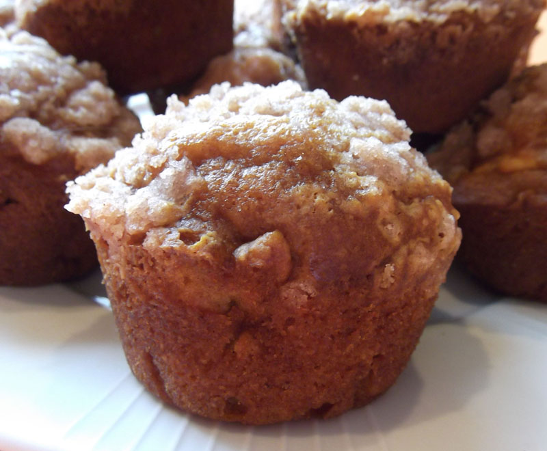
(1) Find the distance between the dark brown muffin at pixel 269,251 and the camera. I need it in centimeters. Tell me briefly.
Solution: The dark brown muffin at pixel 269,251 sits about 14.9 cm away.
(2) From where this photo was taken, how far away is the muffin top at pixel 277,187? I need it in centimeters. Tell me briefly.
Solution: It's roughly 15.3 cm from the lens.
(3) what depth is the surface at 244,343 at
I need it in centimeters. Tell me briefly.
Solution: It's roughly 15.7 cm from the lens.
